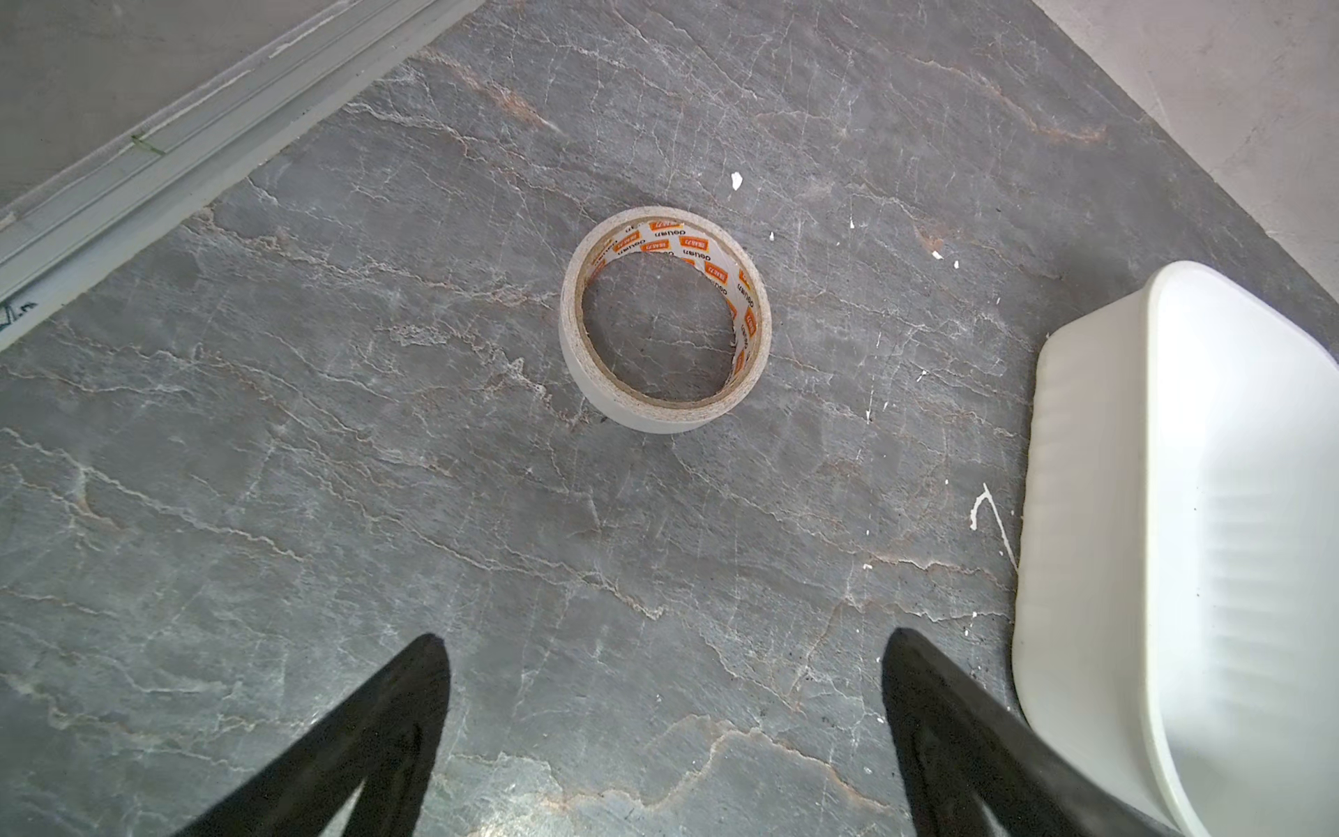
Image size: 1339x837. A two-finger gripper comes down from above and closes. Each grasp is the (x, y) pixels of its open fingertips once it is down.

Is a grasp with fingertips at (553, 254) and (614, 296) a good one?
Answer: Yes

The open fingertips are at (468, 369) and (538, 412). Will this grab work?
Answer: No

